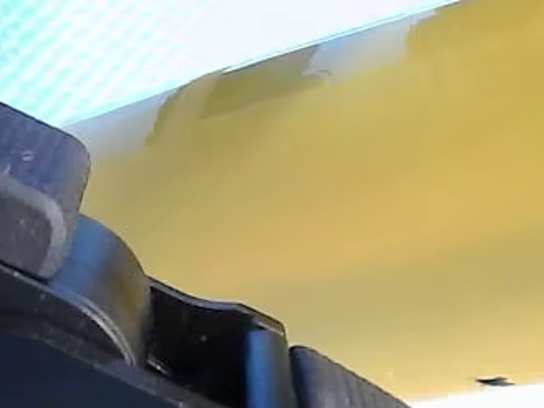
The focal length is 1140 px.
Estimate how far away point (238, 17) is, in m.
0.30
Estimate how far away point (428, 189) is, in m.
0.14
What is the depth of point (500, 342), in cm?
14.4
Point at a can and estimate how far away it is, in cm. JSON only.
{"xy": [415, 198], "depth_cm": 13.8}
